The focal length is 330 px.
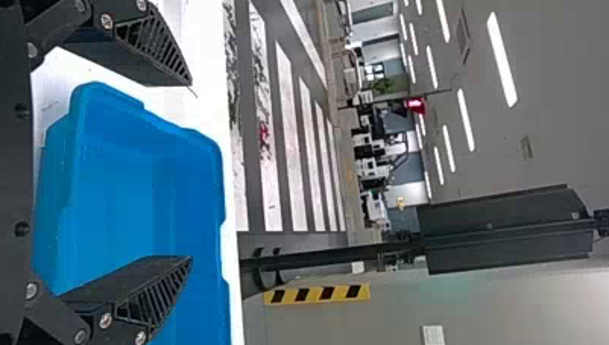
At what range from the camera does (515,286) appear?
204.8 cm

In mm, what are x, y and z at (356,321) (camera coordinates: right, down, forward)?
(357, 1030, 2280)

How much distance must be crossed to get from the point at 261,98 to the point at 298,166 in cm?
114.7

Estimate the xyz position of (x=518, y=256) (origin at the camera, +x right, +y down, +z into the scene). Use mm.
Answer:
(1012, 395, 1538)

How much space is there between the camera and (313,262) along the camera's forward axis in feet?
5.584

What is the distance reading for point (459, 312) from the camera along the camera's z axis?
6.926 feet

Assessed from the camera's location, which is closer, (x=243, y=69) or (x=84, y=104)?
(x=84, y=104)

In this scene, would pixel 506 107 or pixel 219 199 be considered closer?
pixel 219 199

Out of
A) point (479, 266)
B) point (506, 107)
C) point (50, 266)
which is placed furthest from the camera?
point (506, 107)

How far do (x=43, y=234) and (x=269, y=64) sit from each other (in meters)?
3.486

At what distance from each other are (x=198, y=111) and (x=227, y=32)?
7.413 feet

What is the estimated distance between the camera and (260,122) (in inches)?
118.38

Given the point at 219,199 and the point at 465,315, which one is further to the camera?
the point at 465,315

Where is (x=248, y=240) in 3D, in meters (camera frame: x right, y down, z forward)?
(-0.410, 0.499, 2.420)

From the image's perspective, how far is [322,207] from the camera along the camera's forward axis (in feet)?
16.164

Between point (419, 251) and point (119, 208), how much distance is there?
143.1cm

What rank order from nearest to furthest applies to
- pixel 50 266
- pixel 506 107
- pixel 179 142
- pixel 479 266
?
1. pixel 50 266
2. pixel 179 142
3. pixel 479 266
4. pixel 506 107

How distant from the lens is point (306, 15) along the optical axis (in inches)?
241.92

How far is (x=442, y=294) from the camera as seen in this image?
2157 millimetres

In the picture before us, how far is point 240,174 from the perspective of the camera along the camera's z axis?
8.053ft

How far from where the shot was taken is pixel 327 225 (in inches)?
197.98

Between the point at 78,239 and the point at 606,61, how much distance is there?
3.395 meters

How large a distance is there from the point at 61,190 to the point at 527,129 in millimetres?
4593
